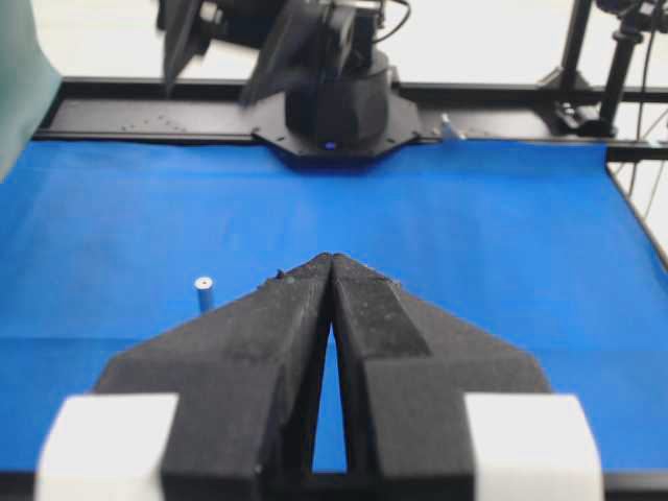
Next, the distance between point (471, 173) and point (472, 146).
a) 2.4 inches
b) 11.5 inches
c) 5.3 inches
d) 1.1 inches
d
I need the actual distance from point (467, 152) to point (506, 170), not the on-screen one.
a) 1.0 inches
b) 1.7 inches
b
In this picture, how far from the camera is point (472, 146)?
a) 69.3 inches
b) 42.7 inches
c) 112.6 inches
d) 26.2 inches
d
In this picture, how far from the camera is point (506, 170)?
a) 12.3 inches
b) 25.9 inches
b
Depth estimate for point (467, 152), please.
a) 26.3 inches
b) 15.2 inches
c) 45.5 inches
d) 78.9 inches
a
Give the depth of point (471, 173) relative to the camera.
a) 14.1 inches
b) 7.6 inches
c) 4.1 inches
d) 26.1 inches
d
